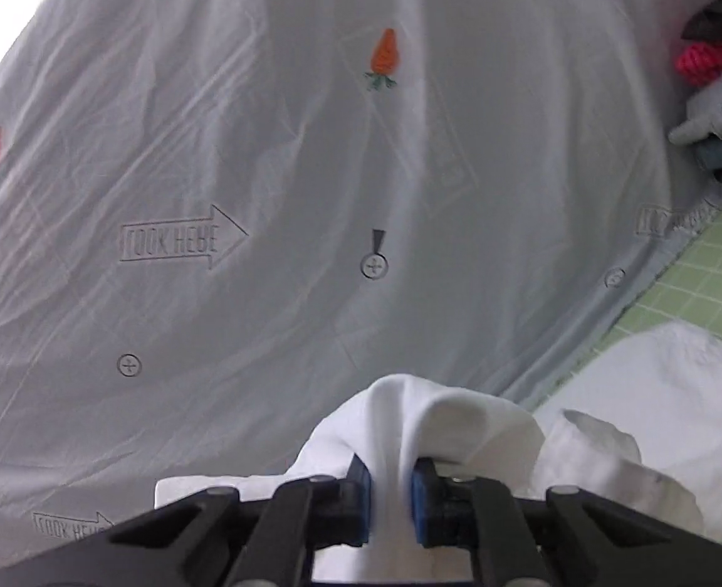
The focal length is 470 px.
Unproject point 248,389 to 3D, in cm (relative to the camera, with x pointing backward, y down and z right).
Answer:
(-50.4, 10.5, -12.6)

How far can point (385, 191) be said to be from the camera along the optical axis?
48.8cm

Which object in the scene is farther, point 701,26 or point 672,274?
point 672,274

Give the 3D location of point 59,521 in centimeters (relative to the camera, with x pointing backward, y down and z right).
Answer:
(-46.7, 28.2, -40.3)

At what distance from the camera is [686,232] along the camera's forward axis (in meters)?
0.490

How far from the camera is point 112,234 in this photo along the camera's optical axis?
458mm

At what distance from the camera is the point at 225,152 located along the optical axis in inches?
17.86

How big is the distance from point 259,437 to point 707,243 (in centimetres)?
58.1

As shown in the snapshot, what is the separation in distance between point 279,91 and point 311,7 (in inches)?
4.03

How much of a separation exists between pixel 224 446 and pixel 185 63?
0.426 metres

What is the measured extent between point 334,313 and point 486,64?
1.060 ft

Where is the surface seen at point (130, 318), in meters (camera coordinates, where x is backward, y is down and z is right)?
(-0.474, 0.023, -0.256)

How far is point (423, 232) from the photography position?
503mm

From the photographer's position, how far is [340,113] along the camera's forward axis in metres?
0.463

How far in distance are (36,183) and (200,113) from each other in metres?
0.216

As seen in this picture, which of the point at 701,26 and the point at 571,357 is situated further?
the point at 571,357

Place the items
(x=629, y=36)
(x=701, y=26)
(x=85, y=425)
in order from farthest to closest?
(x=85, y=425), (x=629, y=36), (x=701, y=26)

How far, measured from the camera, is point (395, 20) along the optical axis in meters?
0.444

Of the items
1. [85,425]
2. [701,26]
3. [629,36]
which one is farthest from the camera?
[85,425]

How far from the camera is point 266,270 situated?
19.07 inches

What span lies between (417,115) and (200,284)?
28.7 cm

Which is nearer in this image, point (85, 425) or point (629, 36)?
point (629, 36)

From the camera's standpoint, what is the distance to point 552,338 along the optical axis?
20.96 inches
